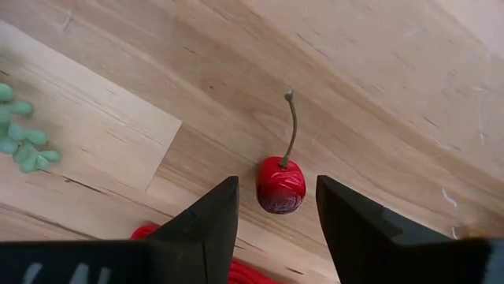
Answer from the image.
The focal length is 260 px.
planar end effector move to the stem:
Right: 0.002 m / up: 0.037 m.
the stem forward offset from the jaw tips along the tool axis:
0.007 m.
